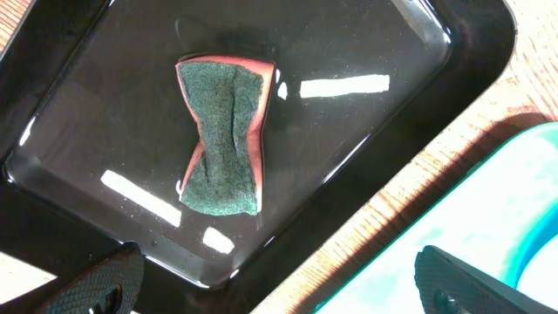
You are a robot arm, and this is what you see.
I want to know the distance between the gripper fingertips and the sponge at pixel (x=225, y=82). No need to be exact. 92 mm
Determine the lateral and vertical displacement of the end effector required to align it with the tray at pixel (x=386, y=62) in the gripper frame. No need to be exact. right: 69 mm; up: 48 mm
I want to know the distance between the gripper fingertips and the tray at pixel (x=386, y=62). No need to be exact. 145 mm
